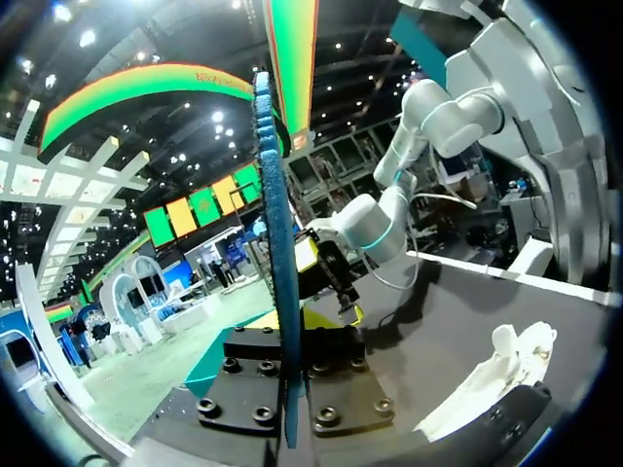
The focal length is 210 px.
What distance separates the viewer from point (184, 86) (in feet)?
9.333

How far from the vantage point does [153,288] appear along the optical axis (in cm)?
496.5

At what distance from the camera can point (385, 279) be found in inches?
32.86

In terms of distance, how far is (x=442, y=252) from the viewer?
7.139ft

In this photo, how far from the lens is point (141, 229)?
18.886ft

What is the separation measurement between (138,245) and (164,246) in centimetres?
116.8

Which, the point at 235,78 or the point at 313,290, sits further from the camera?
the point at 235,78

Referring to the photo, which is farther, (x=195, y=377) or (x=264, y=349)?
(x=195, y=377)

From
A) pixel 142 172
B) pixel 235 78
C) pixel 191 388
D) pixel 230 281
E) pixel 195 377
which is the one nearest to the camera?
pixel 191 388

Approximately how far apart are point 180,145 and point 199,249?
3.470 meters

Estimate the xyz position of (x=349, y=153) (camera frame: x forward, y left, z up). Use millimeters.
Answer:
(2407, -561, 1000)

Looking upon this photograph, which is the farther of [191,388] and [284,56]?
[284,56]

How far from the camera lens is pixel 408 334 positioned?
1.420 feet

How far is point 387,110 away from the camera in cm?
625.4

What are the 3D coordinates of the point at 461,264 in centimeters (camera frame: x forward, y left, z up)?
(57.2, -55.8, -11.1)

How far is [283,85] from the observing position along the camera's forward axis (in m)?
3.919

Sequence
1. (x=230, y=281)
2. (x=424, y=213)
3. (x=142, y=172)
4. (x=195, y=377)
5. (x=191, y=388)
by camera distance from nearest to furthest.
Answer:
(x=191, y=388) → (x=195, y=377) → (x=424, y=213) → (x=142, y=172) → (x=230, y=281)

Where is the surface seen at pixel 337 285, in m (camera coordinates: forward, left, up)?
(0.303, -0.049, -0.079)

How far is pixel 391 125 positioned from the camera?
2351 millimetres

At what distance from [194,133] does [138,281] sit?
4.331m

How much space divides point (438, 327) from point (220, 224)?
274.53 inches

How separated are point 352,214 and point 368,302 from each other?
18.54 inches
